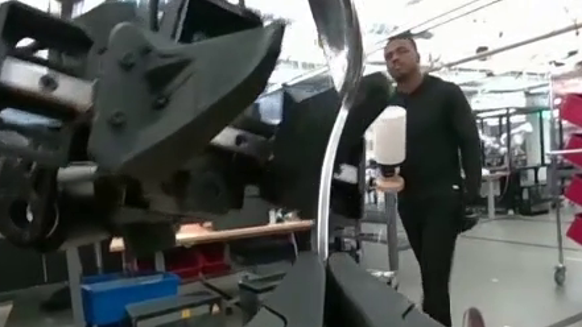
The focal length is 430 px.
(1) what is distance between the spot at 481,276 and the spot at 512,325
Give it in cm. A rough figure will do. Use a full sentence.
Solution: The spot at 481,276 and the spot at 512,325 sit about 107 centimeters from each other.
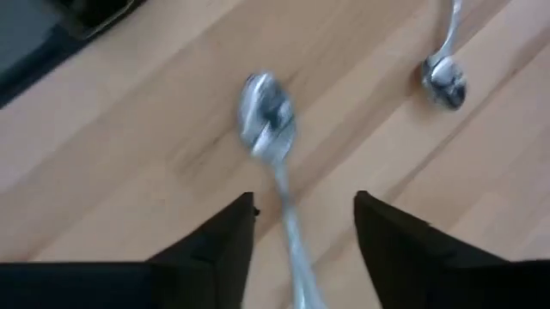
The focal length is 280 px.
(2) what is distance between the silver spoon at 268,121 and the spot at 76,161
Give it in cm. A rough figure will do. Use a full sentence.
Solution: The silver spoon at 268,121 and the spot at 76,161 sit about 13 centimeters from each other.
